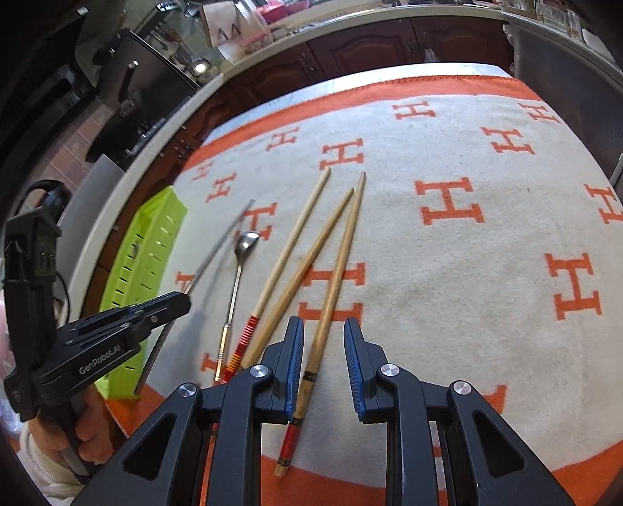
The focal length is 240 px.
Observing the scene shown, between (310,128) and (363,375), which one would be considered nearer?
(363,375)

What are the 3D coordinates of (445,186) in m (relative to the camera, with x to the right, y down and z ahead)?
(0.096, -0.062, 0.160)

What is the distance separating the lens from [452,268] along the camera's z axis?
5.24 inches

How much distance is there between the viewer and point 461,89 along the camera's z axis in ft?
0.70

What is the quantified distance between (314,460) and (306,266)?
0.13m

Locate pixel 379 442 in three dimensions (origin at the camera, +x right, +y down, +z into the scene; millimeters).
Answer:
(32, 98, 104)

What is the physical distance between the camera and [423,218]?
0.514ft

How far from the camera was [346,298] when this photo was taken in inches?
6.04

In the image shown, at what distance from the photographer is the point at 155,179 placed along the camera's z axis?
0.48 metres

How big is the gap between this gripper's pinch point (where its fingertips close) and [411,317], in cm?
5.2

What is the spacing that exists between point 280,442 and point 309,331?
0.08m

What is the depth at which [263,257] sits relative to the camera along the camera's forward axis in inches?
7.84

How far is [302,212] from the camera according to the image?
20.0 cm

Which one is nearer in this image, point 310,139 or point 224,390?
point 224,390

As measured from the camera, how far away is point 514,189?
13.3 cm

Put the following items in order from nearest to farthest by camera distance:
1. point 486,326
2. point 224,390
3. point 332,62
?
point 224,390 → point 486,326 → point 332,62

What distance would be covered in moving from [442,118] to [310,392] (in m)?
0.28

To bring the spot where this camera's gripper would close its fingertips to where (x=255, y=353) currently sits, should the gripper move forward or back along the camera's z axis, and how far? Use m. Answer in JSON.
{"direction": "forward", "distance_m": 0.027}

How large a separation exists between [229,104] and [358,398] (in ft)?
3.32

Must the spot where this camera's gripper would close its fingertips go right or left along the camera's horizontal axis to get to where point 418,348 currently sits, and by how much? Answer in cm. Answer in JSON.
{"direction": "right", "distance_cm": 5.3}

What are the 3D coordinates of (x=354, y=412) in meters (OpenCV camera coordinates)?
(0.018, 0.084, 0.117)

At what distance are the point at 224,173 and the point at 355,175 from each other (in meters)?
0.22

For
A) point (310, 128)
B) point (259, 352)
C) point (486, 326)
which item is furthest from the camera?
point (310, 128)

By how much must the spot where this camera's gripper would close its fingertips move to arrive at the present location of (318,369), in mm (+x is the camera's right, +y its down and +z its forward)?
(-3, 27, 8)

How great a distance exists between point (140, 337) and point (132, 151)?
2.317ft

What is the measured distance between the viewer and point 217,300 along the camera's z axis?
201 mm
